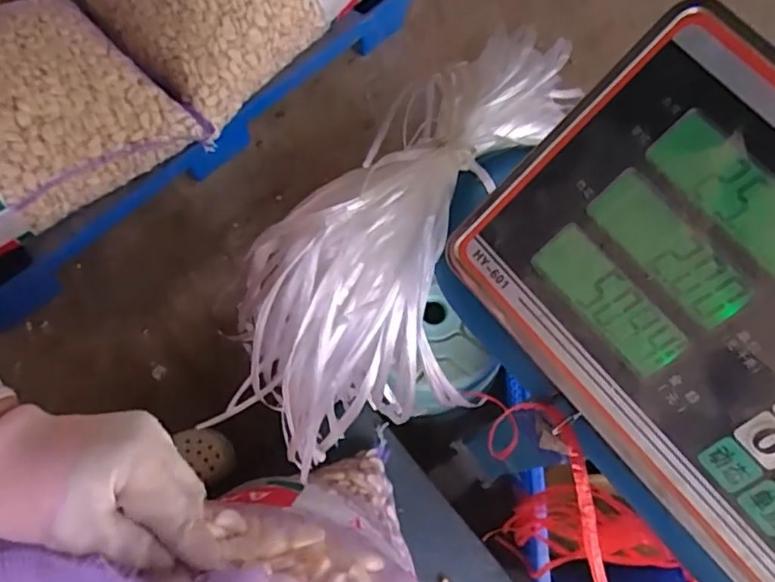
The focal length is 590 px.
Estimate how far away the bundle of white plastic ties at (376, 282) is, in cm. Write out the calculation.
Endpoints: (457, 64), (303, 480)
True size ≈ 28.8 cm
Size in the image = √((457 - 303)² + (480 - 64)²) = 444 px
Distance = focal length · true size / size in the image = 590 · 28.8 / 444 = 38.3 cm
